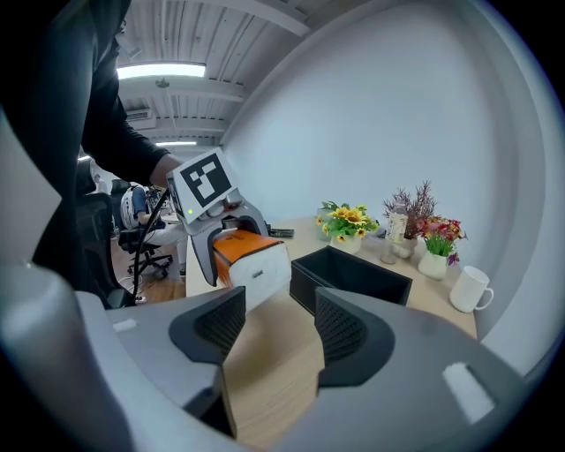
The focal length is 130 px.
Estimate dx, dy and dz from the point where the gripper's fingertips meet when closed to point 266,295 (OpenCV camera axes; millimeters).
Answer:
(-16, 46, 61)

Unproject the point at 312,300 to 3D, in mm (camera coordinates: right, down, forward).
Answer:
(54, 145, 224)

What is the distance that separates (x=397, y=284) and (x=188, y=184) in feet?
1.19

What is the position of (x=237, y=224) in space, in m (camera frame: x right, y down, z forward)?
(-0.087, 0.004, 0.252)

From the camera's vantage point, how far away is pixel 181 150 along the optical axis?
143.61 inches

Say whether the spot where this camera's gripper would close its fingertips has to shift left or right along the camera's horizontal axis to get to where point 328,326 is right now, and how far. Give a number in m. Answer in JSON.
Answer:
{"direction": "right", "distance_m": 0.040}

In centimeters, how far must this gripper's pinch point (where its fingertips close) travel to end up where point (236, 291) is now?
3.3

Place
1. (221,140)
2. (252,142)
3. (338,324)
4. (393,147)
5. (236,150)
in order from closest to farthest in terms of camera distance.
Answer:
1. (338,324)
2. (393,147)
3. (252,142)
4. (236,150)
5. (221,140)

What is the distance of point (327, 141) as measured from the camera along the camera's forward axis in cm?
101.2

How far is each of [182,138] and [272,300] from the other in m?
5.74

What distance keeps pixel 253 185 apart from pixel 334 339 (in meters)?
2.45

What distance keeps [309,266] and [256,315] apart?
152mm

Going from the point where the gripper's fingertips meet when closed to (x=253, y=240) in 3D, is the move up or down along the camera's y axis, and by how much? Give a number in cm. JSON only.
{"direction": "up", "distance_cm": 2.7}

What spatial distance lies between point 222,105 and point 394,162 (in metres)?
3.70

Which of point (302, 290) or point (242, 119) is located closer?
point (302, 290)

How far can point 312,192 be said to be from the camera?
4.214ft

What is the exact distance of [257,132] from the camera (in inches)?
76.65

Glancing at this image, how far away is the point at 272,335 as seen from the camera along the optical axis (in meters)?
0.19

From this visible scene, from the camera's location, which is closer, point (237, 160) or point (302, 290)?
point (302, 290)

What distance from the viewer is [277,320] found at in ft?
0.72

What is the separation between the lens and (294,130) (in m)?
1.30

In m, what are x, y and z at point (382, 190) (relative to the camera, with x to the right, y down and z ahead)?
(0.654, -0.213, 0.743)

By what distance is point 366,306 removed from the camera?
2.42 inches

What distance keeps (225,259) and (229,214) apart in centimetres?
8.3

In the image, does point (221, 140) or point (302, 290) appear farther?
point (221, 140)

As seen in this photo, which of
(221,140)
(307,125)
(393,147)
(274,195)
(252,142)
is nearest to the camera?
(393,147)

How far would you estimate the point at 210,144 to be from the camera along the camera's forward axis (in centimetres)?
408.8
